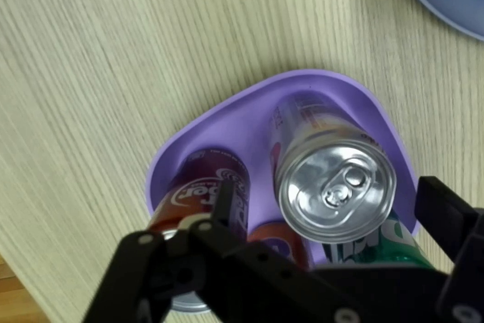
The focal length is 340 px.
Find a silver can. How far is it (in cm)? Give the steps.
Location: (334, 178)
Opposite edges: (273, 174), (387, 157)
Apparent span = sqrt((387 - 273)^2 + (174 - 157)^2) = 115 px
Physical span ≈ 5.1 cm
Depth = focal length * physical span / apparent span = 340 * 5.1 / 115 = 15.1 cm
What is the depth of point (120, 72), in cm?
23.5
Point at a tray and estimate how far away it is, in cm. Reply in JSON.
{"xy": [230, 128], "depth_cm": 24.9}
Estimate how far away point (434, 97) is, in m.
0.25
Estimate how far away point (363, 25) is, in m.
0.23
